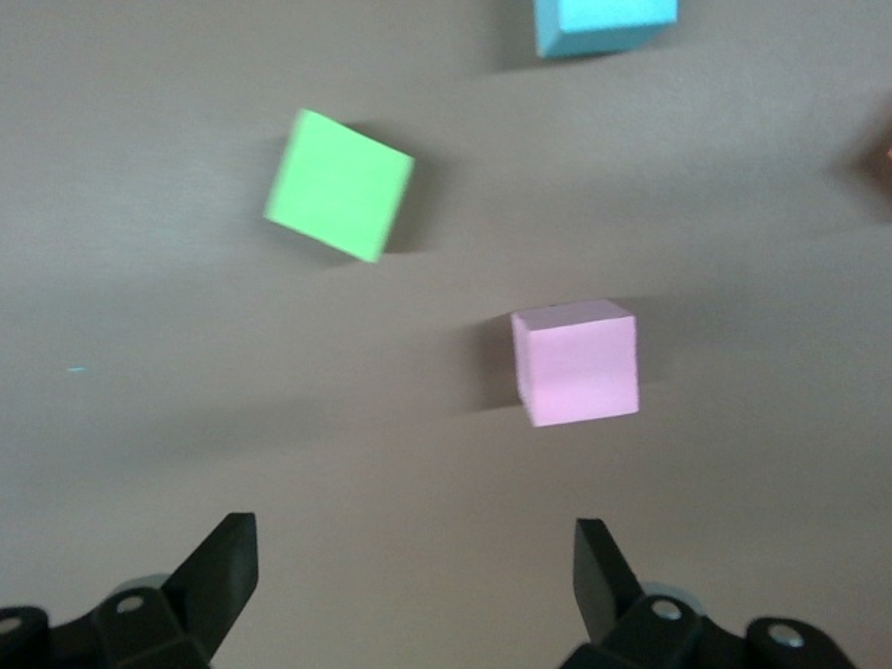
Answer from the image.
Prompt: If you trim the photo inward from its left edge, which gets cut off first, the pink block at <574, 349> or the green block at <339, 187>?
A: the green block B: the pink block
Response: A

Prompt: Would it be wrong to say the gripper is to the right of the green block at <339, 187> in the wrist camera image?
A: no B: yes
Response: A

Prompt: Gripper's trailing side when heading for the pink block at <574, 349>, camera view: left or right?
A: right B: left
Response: B

